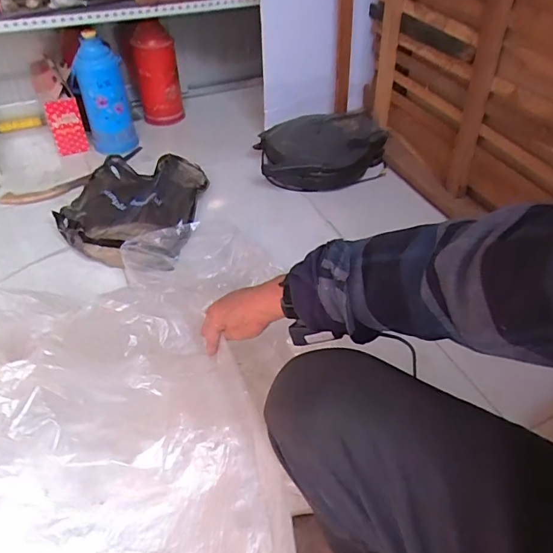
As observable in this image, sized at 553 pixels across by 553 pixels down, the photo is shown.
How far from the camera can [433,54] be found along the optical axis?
3.538 ft

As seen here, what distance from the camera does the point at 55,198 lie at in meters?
1.321

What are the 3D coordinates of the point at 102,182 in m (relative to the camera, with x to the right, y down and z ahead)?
(-0.502, -0.271, 1.317)

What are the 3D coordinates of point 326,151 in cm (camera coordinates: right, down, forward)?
(15.1, -37.7, 139.2)

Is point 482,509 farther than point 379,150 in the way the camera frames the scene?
No

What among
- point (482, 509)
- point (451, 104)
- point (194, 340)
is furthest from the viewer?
point (451, 104)

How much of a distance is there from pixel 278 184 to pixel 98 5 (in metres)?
0.677

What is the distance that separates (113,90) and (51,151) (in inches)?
13.30

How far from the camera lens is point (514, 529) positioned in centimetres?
38.7

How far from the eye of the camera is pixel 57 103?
4.547ft

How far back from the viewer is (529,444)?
43.6 cm

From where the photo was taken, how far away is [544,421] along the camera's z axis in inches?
36.29

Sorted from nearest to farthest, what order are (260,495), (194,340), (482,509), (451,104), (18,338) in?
1. (482,509)
2. (260,495)
3. (194,340)
4. (18,338)
5. (451,104)

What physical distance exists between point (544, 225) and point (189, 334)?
0.518 m

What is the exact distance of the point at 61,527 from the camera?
21.89 inches

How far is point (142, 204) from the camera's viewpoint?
4.021 feet

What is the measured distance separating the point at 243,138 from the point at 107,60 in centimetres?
47.5

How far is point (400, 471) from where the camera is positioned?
1.255 feet

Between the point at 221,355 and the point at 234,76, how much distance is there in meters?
1.243

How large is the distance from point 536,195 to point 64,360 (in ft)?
3.520

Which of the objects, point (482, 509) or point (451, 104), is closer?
point (482, 509)

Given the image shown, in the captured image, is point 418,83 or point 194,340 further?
point 418,83

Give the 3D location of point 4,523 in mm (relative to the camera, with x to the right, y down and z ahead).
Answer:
(-325, 295, 543)
